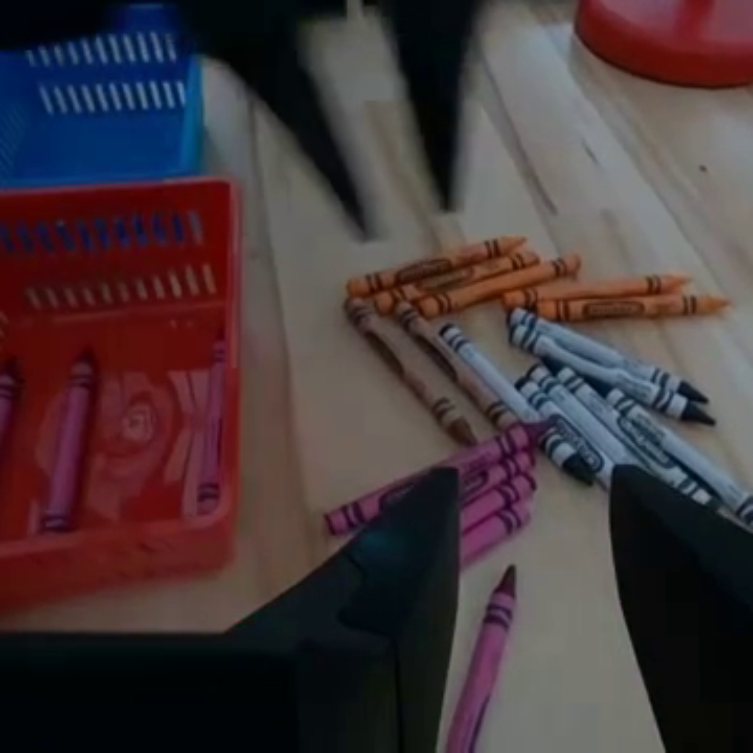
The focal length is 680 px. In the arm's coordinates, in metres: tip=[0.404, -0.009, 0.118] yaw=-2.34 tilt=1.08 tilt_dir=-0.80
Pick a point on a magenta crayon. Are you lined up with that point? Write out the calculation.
Magenta crayon: pixel (494, 630)
Going straight down, the gripper lands at: (484, 711)
Error right in the image ~ 0.004 m
Error up in the image ~ 0.023 m
Image right, in the arm's axes = (cos(yaw), sin(yaw)) = (cos(-2.34), sin(-2.34)) = (-0.696, -0.718)
Image up, in the arm's axes = (-sin(yaw), cos(yaw)) = (0.718, -0.696)
Move = error right * image right + error up * image up = 0.004 * (-0.696, -0.718) + 0.023 * (0.718, -0.696) = (0.014, -0.019) m
New position = tip + move = (0.404, -0.009) + (0.014, -0.019) = (0.418, -0.028) m
Length of the move = sqrt(0.014**2 + (-0.019)**2) = 0.024 m
Lined up (within 0.02 m)? 0.024 >= 0.02, so no
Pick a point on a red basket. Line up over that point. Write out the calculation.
Red basket: pixel (38, 275)
Going straight down, the gripper lands at: (484, 711)
Error right in the image ~ -0.180 m
Error up in the image ~ 0.151 m
Image right, in the arm's axes = (cos(yaw), sin(yaw)) = (cos(-2.34), sin(-2.34)) = (-0.696, -0.718)
Image up, in the arm's axes = (-sin(yaw), cos(yaw)) = (0.718, -0.696)
Move = error right * image right + error up * image up = -0.180 * (-0.696, -0.718) + 0.151 * (0.718, -0.696) = (0.234, 0.024) m
New position = tip + move = (0.404, -0.009) + (0.234, 0.024) = (0.638, 0.015) m
Length of the move = sqrt(0.234**2 + 0.024**2) = 0.235 m
Lined up before moving (within 0.02 m)? 0.235 >= 0.02, so no
